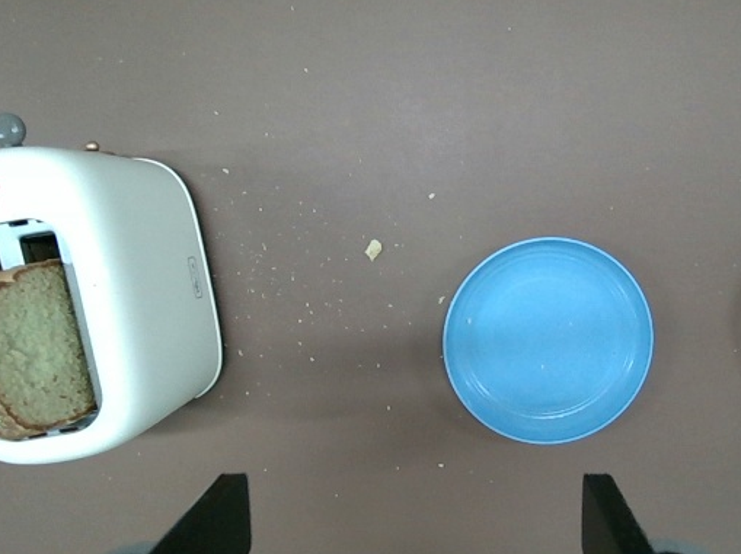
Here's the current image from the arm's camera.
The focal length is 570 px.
The toaster should sit in the middle of the final image. Adding canvas is not allowed, only trimming: which side, right or left?
right
Does moving the toaster to the image centre require decreasing its x-coordinate?
no
